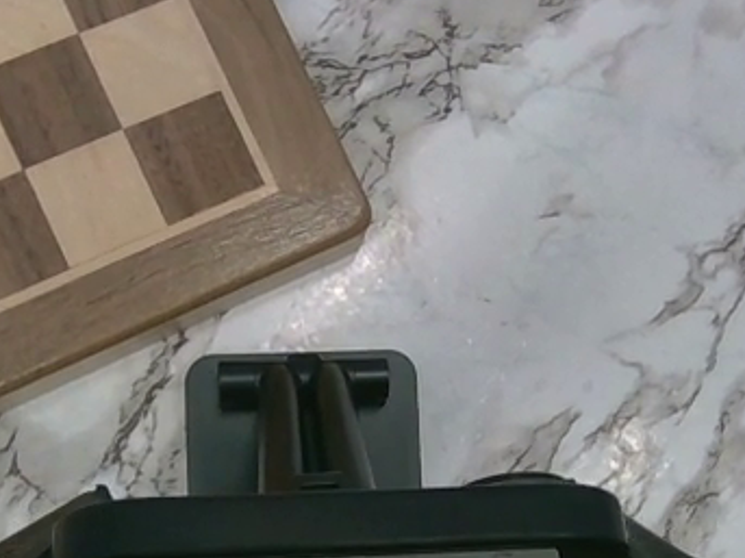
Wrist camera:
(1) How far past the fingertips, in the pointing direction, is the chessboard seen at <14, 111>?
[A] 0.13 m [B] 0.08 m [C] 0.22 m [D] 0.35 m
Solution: [A]
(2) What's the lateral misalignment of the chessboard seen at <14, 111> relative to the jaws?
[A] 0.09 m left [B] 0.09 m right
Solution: [A]
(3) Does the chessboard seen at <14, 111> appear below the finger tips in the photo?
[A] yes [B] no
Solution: [B]
